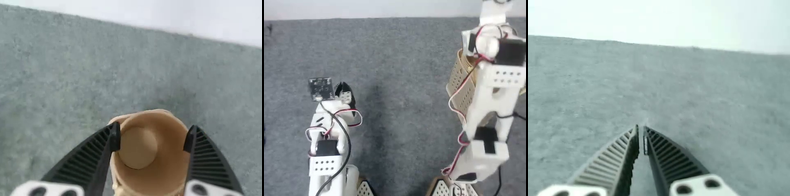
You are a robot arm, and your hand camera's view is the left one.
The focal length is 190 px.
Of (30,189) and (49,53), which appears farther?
(49,53)

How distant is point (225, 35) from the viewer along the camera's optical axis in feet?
1.39

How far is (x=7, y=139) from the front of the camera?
0.30 m

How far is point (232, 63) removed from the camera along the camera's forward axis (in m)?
0.40

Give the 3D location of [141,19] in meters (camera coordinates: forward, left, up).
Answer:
(0.408, -0.028, 0.170)

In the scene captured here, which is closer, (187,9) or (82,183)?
(82,183)

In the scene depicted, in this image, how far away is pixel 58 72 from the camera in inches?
13.59

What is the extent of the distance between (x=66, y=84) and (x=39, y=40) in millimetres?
108

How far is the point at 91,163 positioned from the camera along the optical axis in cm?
9.2

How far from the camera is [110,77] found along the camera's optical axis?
353mm

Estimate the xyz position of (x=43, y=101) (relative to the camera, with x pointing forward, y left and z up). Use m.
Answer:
(0.326, 0.149, -0.008)

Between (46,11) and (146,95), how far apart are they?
0.888 ft

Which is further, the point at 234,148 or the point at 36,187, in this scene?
the point at 234,148

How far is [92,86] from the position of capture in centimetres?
34.4

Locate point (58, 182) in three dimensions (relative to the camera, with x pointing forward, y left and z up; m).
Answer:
(0.078, 0.030, -0.036)

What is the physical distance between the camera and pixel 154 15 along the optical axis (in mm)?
394

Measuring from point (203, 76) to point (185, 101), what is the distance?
0.07 meters

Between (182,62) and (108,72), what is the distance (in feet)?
0.51

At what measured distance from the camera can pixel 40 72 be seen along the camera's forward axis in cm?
34.1

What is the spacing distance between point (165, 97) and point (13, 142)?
277 mm

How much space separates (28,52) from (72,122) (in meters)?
0.16
